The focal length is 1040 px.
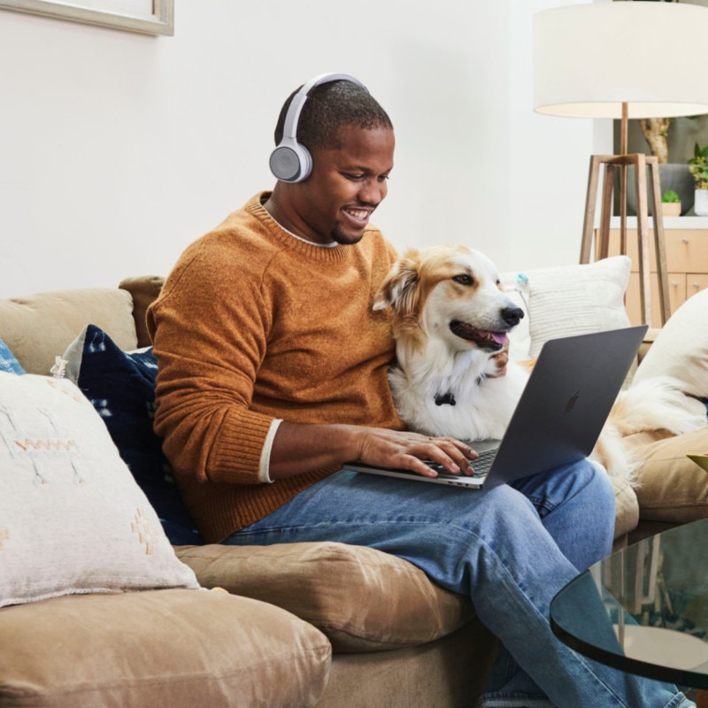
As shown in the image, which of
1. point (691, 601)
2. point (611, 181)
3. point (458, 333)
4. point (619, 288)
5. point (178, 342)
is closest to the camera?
point (691, 601)

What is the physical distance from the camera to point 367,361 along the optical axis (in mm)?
1816

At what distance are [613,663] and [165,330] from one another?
826mm

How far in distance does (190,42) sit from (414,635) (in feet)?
5.58

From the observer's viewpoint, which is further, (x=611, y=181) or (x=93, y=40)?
(x=611, y=181)

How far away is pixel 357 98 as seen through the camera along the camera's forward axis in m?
1.70

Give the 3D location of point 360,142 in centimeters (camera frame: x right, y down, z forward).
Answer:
(1, -34, 168)

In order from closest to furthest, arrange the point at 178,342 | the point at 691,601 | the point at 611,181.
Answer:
the point at 691,601, the point at 178,342, the point at 611,181

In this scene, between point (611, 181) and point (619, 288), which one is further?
point (611, 181)

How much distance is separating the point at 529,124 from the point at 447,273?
8.02 ft

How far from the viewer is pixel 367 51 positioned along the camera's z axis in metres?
3.23

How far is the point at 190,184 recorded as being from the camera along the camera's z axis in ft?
8.56

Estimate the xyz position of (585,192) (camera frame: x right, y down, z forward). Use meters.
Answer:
(0.96, -0.67, 4.29)

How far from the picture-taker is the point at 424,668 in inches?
59.1

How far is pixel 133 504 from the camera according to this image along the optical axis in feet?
4.14

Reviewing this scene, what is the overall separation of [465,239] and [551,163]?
2.13 feet

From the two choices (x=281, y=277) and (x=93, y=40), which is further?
(x=93, y=40)

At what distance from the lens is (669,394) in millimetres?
2496

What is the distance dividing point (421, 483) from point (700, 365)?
1177 mm

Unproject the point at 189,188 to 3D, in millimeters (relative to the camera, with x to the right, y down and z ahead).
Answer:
(-412, -414, 2607)

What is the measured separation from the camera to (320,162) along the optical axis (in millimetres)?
1689

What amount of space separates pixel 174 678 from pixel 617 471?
1.33 meters

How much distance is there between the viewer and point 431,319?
1856mm
